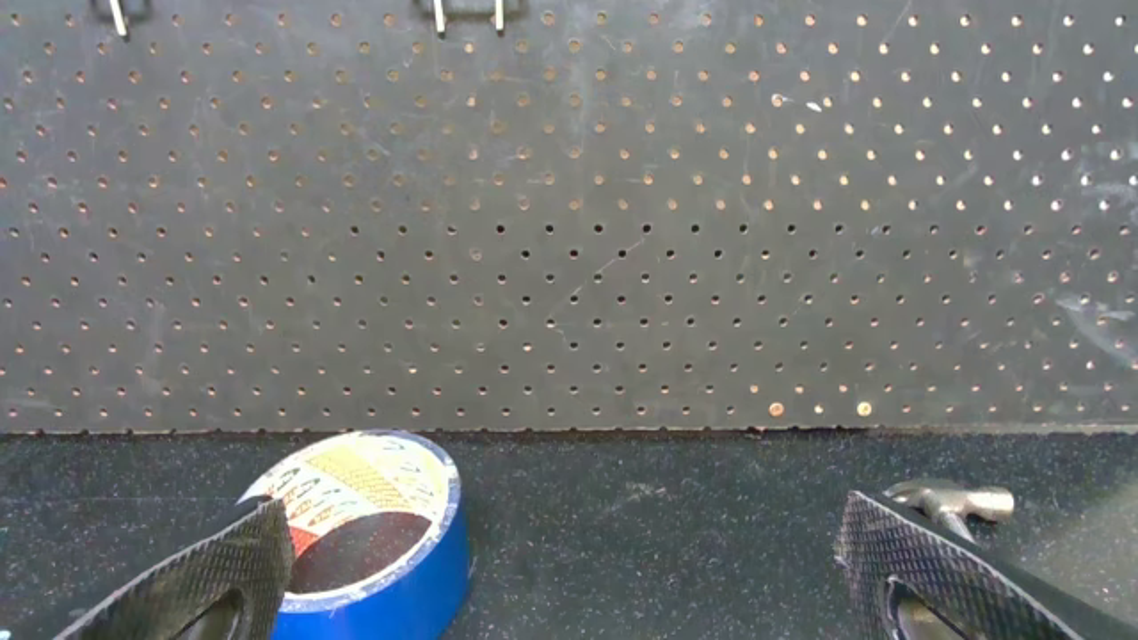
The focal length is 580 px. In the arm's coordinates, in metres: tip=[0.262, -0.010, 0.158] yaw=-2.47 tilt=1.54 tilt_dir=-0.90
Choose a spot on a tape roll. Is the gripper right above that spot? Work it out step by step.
Tape roll: pixel (356, 523)
Where the gripper would land: below the picture
Error right in the picture ≈ -0.102 m
Error up in the picture ≈ 0.116 m
Picture right, in the arm's axes = (cos(yaw), sin(yaw)) = (cos(-2.47), sin(-2.47)) = (-0.783, -0.622)
Picture up, in the arm's axes = (-sin(yaw), cos(yaw)) = (0.622, -0.783)
Move = error right × picture right + error up × picture up = -0.102 × (-0.783, -0.622) + 0.116 × (0.622, -0.783) = (0.152, -0.027) m
New position = tip + move = (0.262, -0.010) + (0.152, -0.027) = (0.414, -0.037) m
Distance to move = √(0.152² + (-0.027)²) = 0.154 m
Lined up (within 0.02 m)? 0.154 ≥ 0.02, so no
